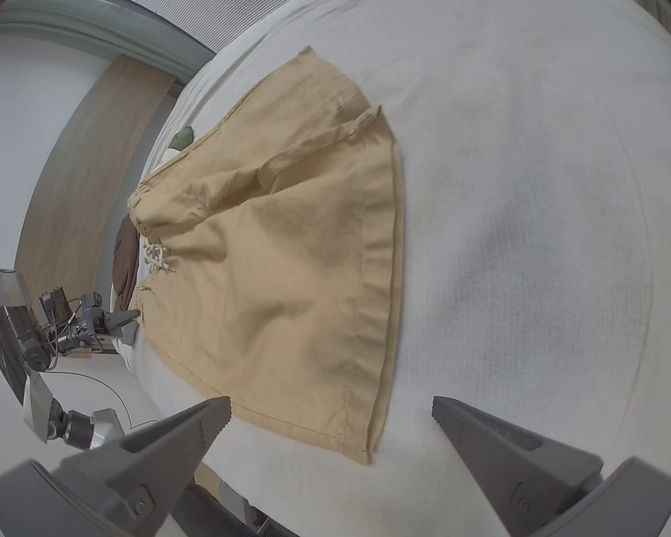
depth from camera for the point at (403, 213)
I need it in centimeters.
Roughly 13 centimeters.
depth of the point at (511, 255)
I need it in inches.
Roughly 4 inches.
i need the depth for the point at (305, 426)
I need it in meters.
Roughly 0.14 meters.
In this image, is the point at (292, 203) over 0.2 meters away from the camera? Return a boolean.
False
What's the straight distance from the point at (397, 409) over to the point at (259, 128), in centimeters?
Roughly 33 centimeters.
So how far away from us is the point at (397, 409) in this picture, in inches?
Roughly 4 inches.
